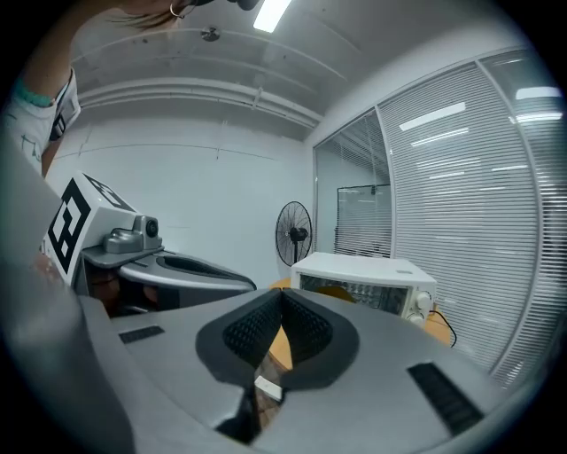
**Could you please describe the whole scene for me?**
This is a fisheye view from a gripper, whose grey and black fingers fill the foreground, in a room with white walls and windows covered by blinds. A white countertop oven and a black fan stand ahead, while on the left there is another grey device with a black-and-white marker. Part of a person is visible at the upper left, and bright lights hang from the ceiling.

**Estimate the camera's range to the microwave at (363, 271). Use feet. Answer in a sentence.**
That's 1.1 feet.

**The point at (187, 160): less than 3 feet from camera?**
no

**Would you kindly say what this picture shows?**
It shows a gripper's view of a white-walled room with a countertop oven, a fan, windows with blinds and part of a person beside a second grey device.

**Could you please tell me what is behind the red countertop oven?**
The oven is actually white; a black fan and windows are behind it.

